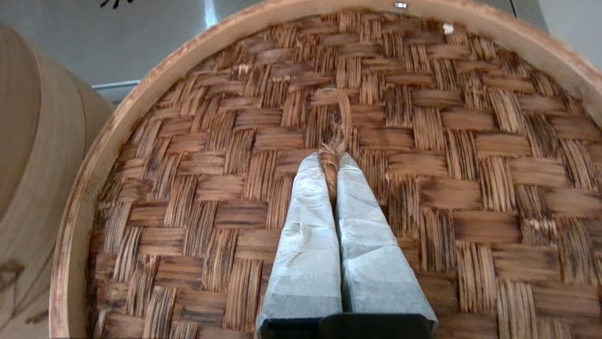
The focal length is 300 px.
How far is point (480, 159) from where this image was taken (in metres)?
0.14

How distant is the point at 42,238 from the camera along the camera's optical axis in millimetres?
177

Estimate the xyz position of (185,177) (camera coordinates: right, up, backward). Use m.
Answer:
(-0.065, -0.003, -0.168)

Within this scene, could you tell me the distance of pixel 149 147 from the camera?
0.608 ft

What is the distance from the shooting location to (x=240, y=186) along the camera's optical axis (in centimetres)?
15.8

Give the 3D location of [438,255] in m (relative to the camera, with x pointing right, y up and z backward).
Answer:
(0.057, -0.035, -0.127)

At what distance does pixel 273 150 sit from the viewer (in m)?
0.16

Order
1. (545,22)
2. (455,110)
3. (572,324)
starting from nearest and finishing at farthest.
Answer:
(572,324) → (455,110) → (545,22)

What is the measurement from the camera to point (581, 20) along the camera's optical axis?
29.9 centimetres

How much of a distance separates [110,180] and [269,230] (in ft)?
0.36

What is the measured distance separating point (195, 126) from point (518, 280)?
0.581 ft

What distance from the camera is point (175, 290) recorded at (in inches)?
5.67

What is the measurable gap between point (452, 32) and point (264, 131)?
0.12 m

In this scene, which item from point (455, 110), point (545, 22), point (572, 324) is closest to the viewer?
point (572, 324)

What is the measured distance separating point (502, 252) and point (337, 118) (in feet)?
0.32

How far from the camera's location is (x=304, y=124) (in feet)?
0.55

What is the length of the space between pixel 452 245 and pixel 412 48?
0.11 meters

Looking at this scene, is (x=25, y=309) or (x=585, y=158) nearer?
(x=585, y=158)

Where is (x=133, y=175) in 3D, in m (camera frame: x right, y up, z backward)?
(-0.100, -0.002, -0.179)

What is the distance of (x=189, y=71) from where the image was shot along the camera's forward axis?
20.4 cm

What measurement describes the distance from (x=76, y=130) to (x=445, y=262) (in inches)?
8.91

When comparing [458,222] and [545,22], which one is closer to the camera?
[458,222]

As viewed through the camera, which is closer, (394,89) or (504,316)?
(504,316)
